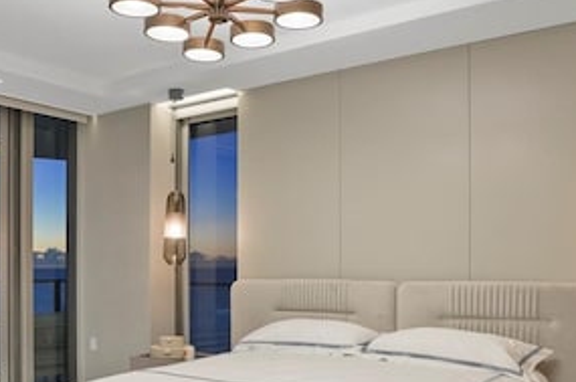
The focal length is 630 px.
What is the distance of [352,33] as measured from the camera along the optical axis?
421cm

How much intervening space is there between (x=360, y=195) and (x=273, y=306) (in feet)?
3.55

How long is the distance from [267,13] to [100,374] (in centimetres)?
413

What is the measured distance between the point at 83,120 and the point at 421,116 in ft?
10.9

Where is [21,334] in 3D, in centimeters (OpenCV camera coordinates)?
(-242, 130, 550)

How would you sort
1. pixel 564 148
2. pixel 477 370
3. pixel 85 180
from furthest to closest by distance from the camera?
1. pixel 85 180
2. pixel 564 148
3. pixel 477 370

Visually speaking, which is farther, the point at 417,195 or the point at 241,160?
the point at 241,160

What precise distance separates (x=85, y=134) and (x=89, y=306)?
5.54ft

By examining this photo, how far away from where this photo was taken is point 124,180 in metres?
5.85

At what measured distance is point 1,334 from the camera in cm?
538

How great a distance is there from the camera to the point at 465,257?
425 centimetres

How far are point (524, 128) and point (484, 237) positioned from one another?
2.38 feet

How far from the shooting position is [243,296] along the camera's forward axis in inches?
198

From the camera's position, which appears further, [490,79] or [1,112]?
[1,112]

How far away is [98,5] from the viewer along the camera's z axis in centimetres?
398

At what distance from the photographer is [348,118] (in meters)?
4.84

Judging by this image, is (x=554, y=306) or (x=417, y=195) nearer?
(x=554, y=306)

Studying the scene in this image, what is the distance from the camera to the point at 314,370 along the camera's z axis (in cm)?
334

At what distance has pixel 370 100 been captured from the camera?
4.76 m

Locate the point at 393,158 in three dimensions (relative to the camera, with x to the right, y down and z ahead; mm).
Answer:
(734, -214, 4601)

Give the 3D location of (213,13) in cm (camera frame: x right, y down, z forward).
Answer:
(-37, -84, 313)

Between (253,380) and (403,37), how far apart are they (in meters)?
2.41

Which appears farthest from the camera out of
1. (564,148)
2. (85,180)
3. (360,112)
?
(85,180)
